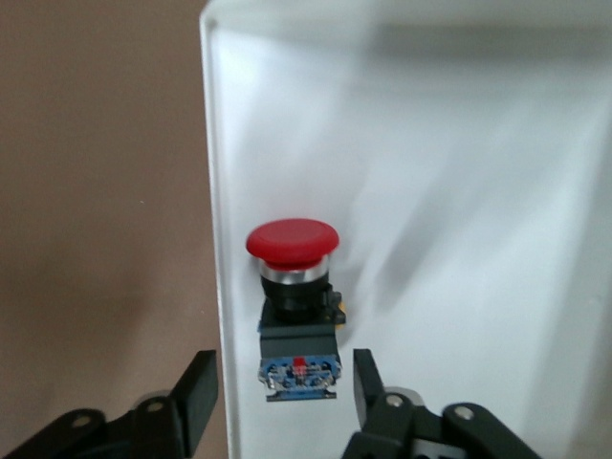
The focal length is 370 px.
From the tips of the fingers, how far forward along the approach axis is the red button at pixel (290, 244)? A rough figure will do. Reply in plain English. Counting only the direction the gripper points, the red button at pixel (290, 244) is ahead of the jaw tips by 3 cm.
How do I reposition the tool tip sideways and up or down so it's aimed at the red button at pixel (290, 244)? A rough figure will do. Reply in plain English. The sideways and vertical offset from the gripper's axis to the red button at pixel (290, 244) is 0 cm to the right and 5 cm up.
